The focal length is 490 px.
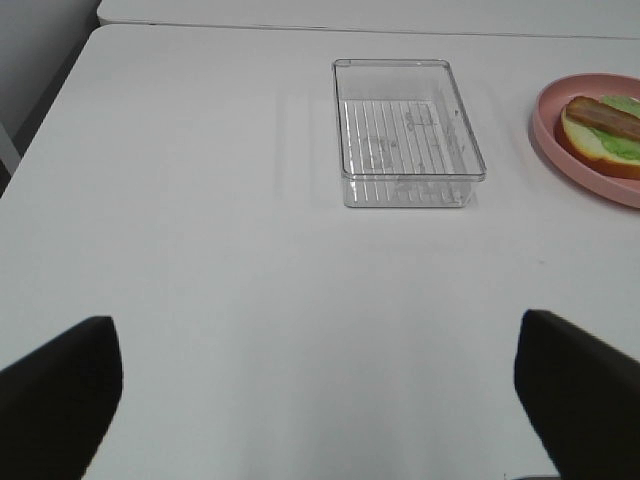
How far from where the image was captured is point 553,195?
1.647ft

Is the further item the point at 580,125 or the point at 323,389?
the point at 580,125

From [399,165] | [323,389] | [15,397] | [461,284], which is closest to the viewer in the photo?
[15,397]

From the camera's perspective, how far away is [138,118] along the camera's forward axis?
56.1 centimetres

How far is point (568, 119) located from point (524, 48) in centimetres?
19.1

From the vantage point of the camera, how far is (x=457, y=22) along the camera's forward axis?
725 millimetres

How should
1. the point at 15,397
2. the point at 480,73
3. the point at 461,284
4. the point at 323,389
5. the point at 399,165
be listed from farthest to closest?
1. the point at 480,73
2. the point at 399,165
3. the point at 461,284
4. the point at 323,389
5. the point at 15,397

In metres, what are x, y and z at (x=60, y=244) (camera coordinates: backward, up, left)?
(-0.441, -0.023, 0.228)

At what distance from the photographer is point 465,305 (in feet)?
1.355

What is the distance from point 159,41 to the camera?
669mm

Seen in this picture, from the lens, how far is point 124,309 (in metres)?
0.400

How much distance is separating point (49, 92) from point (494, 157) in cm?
57.3

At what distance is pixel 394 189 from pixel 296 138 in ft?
0.455

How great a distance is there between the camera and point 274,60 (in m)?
0.648

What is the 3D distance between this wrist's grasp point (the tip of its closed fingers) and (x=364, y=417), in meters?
0.255

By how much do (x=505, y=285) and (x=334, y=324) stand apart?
0.504 feet

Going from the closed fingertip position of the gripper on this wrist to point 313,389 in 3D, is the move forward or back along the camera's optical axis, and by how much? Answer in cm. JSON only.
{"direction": "forward", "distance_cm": 24.0}

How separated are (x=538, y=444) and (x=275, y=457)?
180 millimetres

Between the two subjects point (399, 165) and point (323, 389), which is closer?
point (323, 389)

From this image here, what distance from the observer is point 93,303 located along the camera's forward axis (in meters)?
0.403

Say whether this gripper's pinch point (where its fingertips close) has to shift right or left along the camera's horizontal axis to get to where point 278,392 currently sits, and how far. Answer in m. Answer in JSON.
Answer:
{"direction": "left", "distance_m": 0.029}

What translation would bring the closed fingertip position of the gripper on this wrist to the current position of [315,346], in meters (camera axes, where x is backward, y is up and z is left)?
(-0.263, -0.068, 0.002)

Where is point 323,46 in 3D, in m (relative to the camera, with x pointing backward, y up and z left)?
(-0.674, 0.234, -0.008)

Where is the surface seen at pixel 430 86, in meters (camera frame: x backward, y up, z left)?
(-0.588, 0.156, -0.134)

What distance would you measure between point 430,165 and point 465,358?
0.221m

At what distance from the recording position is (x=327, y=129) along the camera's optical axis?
0.560 metres

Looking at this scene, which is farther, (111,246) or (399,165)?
(399,165)
